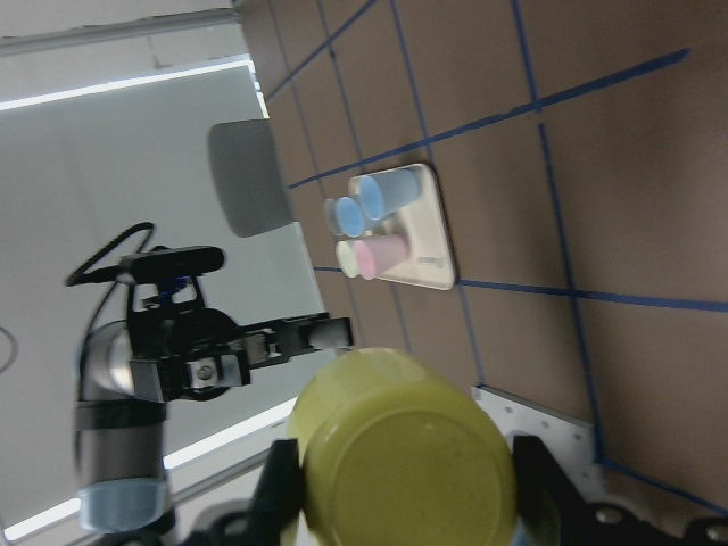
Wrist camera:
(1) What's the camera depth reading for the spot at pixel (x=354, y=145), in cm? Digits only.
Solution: 106
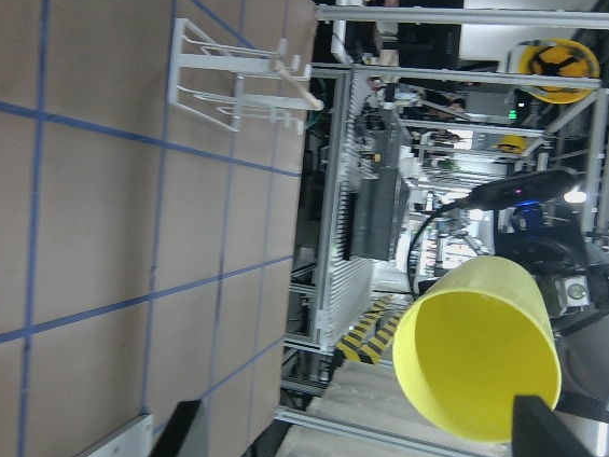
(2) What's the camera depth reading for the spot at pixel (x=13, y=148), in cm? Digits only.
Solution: 52
